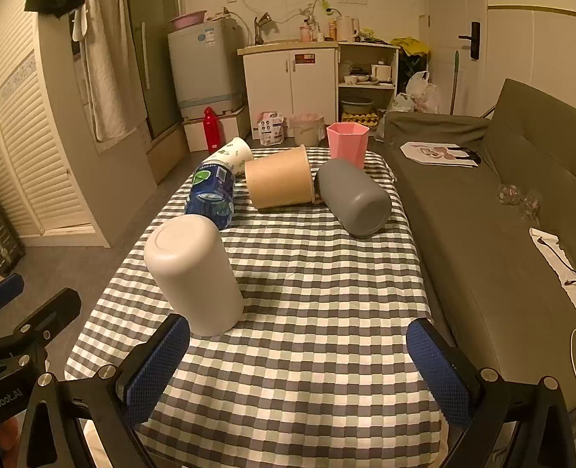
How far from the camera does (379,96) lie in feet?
6.270

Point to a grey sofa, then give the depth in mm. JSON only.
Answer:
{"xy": [511, 212], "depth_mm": 648}

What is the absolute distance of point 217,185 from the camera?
339 mm

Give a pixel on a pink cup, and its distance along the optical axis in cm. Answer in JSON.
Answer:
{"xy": [347, 142], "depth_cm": 37.6}

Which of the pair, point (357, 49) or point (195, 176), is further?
point (357, 49)

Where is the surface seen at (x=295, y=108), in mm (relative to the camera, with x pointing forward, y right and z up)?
(1892, 51, 989)

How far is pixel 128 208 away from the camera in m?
1.327

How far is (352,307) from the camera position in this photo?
244mm

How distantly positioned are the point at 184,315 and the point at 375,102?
2.277 metres

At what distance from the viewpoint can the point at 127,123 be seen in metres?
1.194

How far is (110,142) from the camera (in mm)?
1097

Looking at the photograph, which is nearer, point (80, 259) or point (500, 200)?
point (500, 200)

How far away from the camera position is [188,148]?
205.7 centimetres

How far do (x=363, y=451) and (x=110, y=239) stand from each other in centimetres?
146.1

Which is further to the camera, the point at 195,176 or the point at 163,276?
the point at 195,176

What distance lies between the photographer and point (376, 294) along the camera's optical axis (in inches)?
9.93

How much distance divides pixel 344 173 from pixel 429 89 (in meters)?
1.954

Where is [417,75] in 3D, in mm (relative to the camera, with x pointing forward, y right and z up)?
(1631, 1022, 1292)

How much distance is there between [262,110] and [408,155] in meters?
1.351
